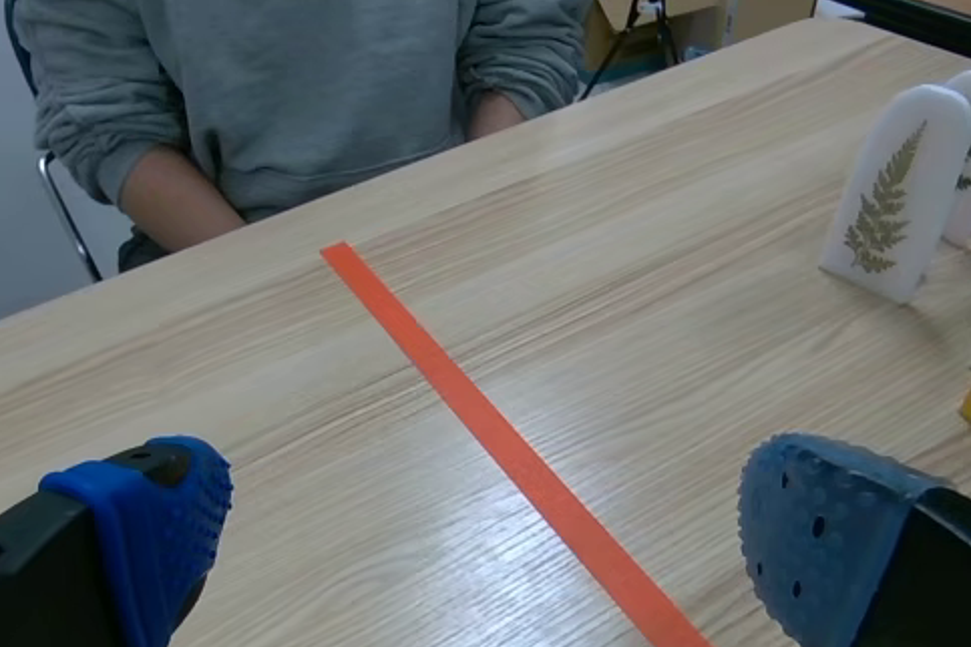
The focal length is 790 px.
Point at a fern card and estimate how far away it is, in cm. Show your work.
Location: (901, 193)
Edge pixels: (866, 285), (942, 86)
Size in the image = √((942 - 866)² + (285 - 86)²) = 213 px
True size ≈ 11.1 cm
Depth = focal length · true size / size in the image = 790 · 11.1 / 213 = 41.2 cm
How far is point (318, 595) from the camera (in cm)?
36.0
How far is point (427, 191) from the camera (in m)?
0.582
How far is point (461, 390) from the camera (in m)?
0.438
